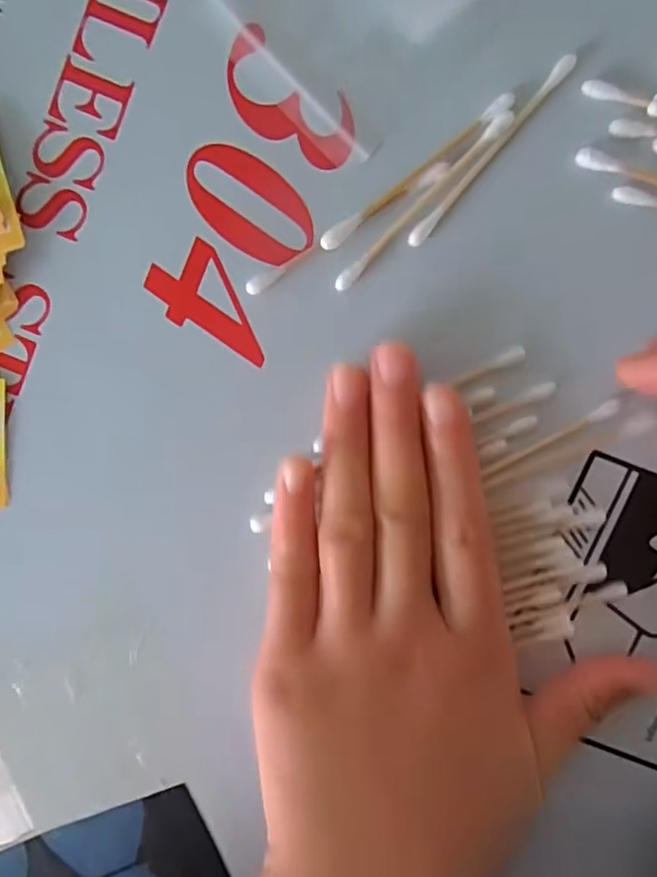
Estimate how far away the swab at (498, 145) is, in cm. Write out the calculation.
Endpoints: (576, 54), (409, 245)
Real size: about 7.6 cm
Apparent size = sqrt((576 - 409)^2 + (245 - 54)^2) = 254 px
Focal length: about 610 px
Distance = focal length * real size / apparent size = 610 * 7.6 / 254 = 18.3 cm
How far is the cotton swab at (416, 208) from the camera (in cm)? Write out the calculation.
Endpoints: (514, 96), (340, 291)
Real size: about 7.9 cm
Apparent size = sqrt((514 - 340)^2 + (291 - 96)^2) = 261 px
Distance = focal length * real size / apparent size = 610 * 7.9 / 261 = 18.5 cm
